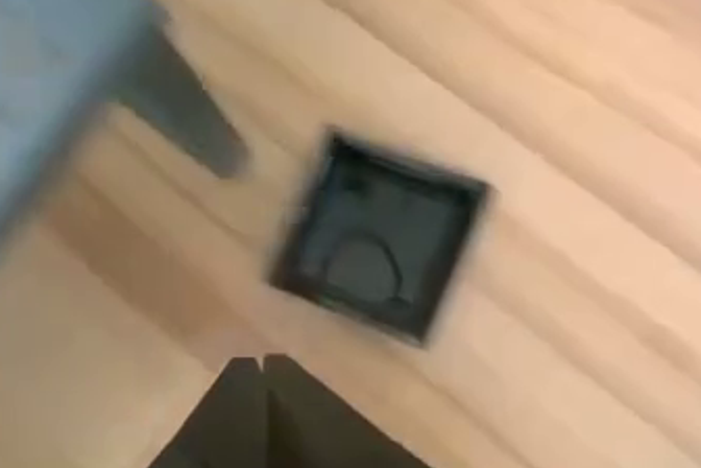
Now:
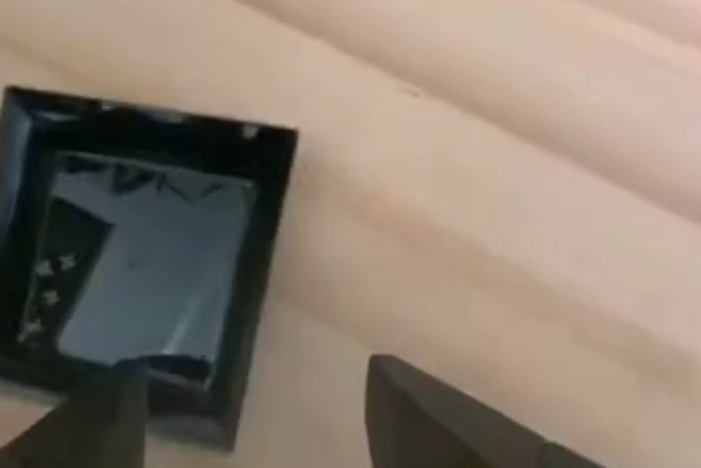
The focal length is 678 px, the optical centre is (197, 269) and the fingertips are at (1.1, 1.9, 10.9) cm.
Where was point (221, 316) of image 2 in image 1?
[421, 279]
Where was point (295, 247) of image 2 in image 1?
[472, 249]
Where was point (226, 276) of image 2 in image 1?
[429, 257]
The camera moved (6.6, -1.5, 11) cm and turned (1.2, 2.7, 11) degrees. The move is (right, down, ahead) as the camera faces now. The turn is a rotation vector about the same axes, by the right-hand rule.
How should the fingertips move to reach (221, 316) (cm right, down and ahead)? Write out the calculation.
Match in image 1: (421, 279)
Lens distortion: small
Without the rotation = (421, 279) rotated by (-1.2, -2.7, -11) degrees = (385, 254)
Parallax in x = 385 − 221 = 164 px
Pixels from centre = 385 − 197 = 188 px
Depth = (focal length × move right − pixels from centre × move ahead) ÷ parallax = (678 × 6.6 − 188 × 11) ÷ 164 = (4474.8 − 2068) ÷ 164 = 2406.8 ÷ 164 = 14.7 cm
Right of the camera = (x − centre x) × depth ÷ focal length = (221 − 197) × 14.7 ÷ 678 = 0.5 cm
Down from the camera = (y − centre y) × depth ÷ focal length = (316 − 269) × 14.7 ÷ 678 = 1.0 cm
Offset = (right, down, depth) − fingertips = (0.5, 1.0, 14.7) − (1.1, 1.9, 10.9) = (-0.6, -0.9, 3.8) cm
Between the fingers? no
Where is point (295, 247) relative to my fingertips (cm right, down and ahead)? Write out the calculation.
Match in image 1: (472, 249)
Lens distortion: small
Without the rotation = (472, 249) rotated by (-1.2, -2.7, -11) degrees = (428, 215)
Parallax in x = 428 − 295 = 133 px
Pixels from centre = 428 − 197 = 231 px
Depth = (focal length × move right − pixels from centre × move ahead) ÷ parallax = (678 × 6.6 − 231 × 11) ÷ 133 = (4474.8 − 2541) ÷ 133 = 1933.8 ÷ 133 = 14.5 cm
Right of the camera = (x − centre x) × depth ÷ focal length = (295 − 197) × 14.5 ÷ 678 = 2.1 cm
Down from the camera = (y − centre y) × depth ÷ focal length = (247 − 269) × 14.5 ÷ 678 = -0.5 cm
Offset = (right, down, depth) − fingertips = (2.1, -0.5, 14.5) − (1.1, 1.9, 10.9) = (1.0, -2.4, 3.6) cm
Between the fingers? no
